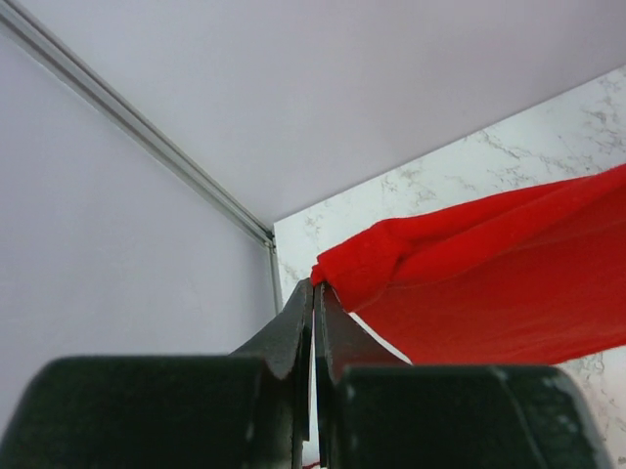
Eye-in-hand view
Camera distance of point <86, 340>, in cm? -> It's about 41.8 cm away.
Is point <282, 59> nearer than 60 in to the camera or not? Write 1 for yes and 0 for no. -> 1
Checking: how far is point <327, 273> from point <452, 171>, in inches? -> 26.1 in or so.
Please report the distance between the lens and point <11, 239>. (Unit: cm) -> 38.4 cm.
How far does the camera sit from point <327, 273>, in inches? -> Somewhere near 5.6 in.
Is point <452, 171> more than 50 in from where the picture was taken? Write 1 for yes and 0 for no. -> 0
